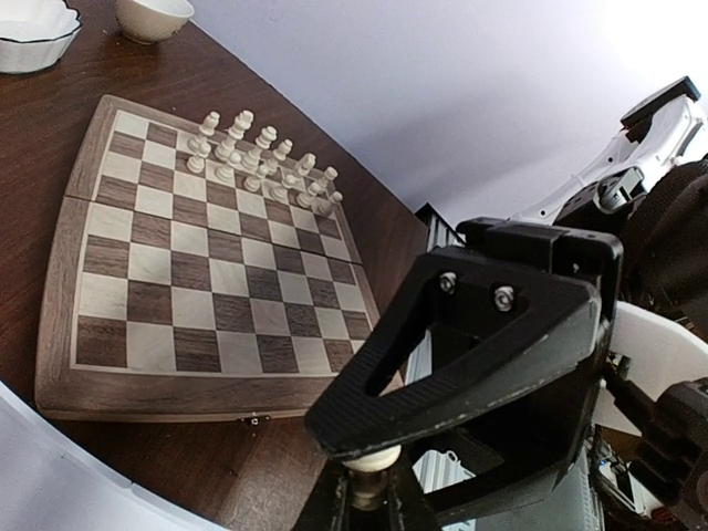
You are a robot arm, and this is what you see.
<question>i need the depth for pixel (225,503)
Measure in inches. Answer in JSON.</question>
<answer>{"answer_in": 7.5}</answer>
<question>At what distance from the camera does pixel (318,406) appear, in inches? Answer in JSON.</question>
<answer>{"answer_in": 3.4}</answer>
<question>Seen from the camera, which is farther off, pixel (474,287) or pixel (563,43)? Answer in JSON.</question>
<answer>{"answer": "pixel (563,43)"}</answer>
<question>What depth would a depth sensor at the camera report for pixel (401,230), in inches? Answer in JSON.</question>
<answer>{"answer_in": 22.4}</answer>
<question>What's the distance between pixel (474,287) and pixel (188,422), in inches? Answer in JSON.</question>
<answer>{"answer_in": 7.7}</answer>
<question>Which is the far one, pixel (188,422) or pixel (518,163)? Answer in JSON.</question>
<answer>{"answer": "pixel (518,163)"}</answer>
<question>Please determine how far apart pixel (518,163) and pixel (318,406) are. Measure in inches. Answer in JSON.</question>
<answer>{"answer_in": 25.5}</answer>
